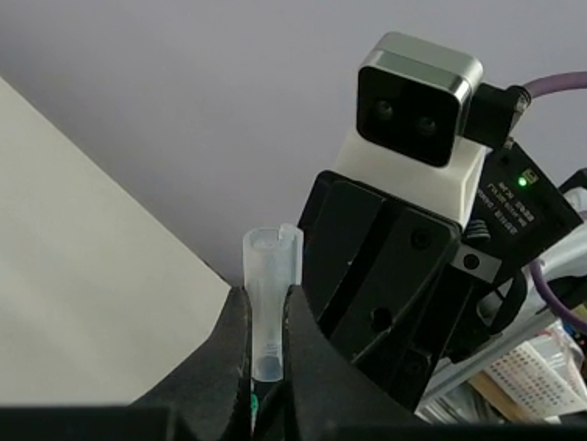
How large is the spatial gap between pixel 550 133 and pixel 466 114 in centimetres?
59.7

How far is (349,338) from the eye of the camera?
0.21m

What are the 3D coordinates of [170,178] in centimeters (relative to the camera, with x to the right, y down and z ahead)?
(-17.0, -5.8, 83.9)

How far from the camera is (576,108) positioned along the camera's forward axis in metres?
0.75

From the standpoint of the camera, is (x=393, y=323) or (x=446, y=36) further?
(x=446, y=36)

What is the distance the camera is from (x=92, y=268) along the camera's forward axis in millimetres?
629

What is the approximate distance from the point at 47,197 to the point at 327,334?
0.51 meters

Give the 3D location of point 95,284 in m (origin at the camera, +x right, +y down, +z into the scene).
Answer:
(-0.201, 0.065, 0.614)

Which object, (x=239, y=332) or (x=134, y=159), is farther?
(x=134, y=159)

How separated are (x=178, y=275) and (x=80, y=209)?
14.2 centimetres

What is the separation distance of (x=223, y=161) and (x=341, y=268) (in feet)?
2.02

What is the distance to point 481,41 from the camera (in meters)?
0.73

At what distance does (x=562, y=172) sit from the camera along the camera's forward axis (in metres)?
0.78

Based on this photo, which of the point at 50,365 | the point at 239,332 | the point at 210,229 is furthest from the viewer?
the point at 210,229

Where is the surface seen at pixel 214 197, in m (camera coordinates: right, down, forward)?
(-0.110, -0.032, 0.844)

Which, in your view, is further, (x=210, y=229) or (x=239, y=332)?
(x=210, y=229)

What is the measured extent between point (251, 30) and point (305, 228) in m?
0.57

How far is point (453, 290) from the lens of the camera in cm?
24.5

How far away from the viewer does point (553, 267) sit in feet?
1.48

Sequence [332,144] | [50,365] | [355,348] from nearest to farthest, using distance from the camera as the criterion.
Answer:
[355,348]
[50,365]
[332,144]

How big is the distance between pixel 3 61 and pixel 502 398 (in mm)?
1018

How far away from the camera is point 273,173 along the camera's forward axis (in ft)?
2.70

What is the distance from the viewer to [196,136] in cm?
81.2
